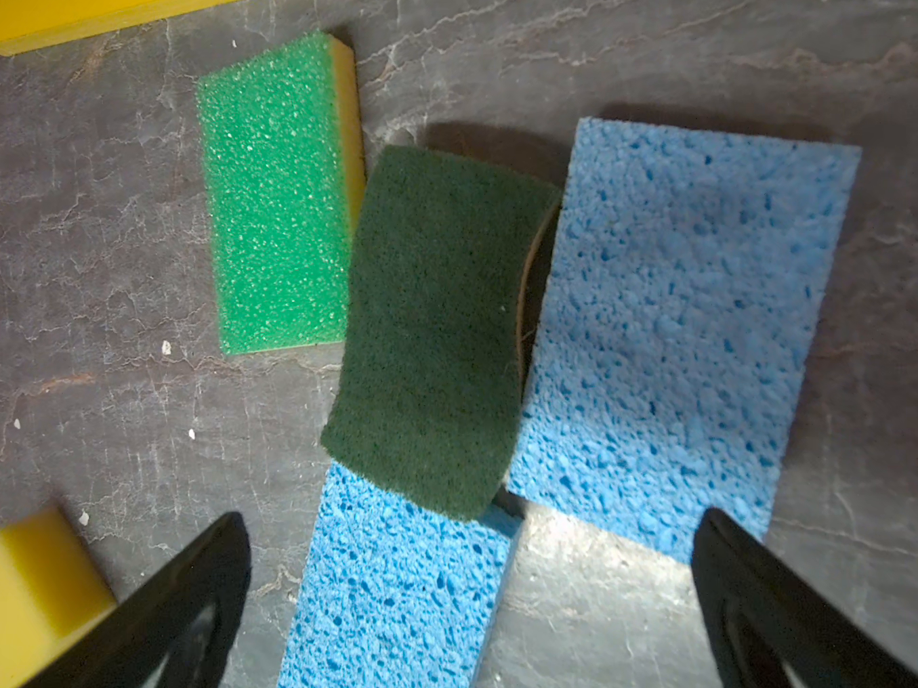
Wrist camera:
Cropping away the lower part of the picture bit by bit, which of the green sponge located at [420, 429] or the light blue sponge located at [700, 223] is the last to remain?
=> the light blue sponge
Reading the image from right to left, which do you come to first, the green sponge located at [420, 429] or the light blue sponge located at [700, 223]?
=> the light blue sponge
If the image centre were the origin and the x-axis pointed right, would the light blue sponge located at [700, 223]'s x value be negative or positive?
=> positive
